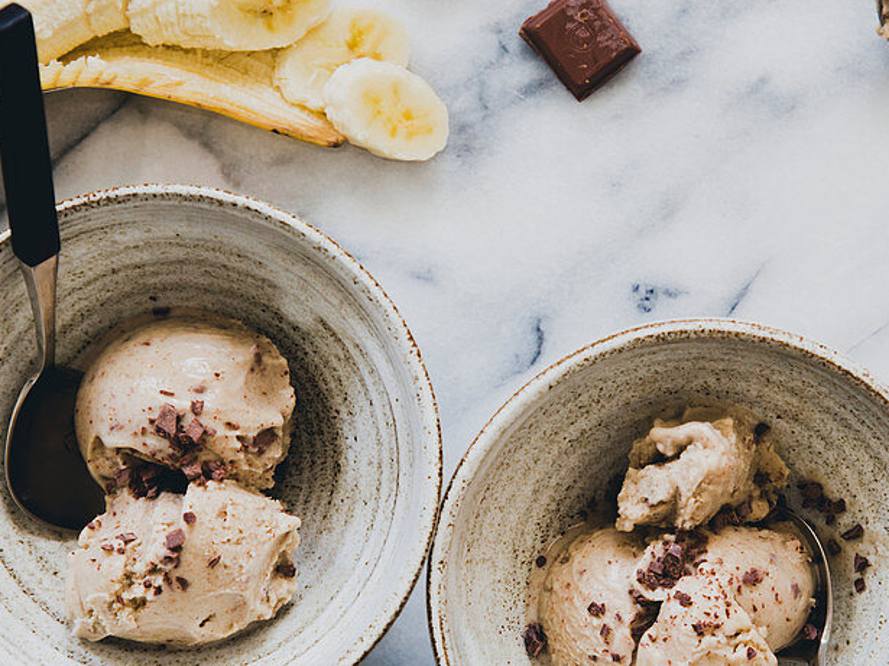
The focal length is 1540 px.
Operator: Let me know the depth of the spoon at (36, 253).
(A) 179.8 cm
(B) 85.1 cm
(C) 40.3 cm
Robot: C
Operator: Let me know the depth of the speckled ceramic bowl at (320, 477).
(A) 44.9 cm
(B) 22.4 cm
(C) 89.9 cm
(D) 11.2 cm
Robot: A
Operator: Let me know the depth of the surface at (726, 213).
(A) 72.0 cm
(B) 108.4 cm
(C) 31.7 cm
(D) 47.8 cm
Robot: D
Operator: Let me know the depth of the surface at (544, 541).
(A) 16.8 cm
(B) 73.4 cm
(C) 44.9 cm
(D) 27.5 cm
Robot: C
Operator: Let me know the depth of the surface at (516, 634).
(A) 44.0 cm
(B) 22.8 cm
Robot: A
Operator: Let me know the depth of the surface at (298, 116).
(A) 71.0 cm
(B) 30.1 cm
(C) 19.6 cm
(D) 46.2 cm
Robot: D
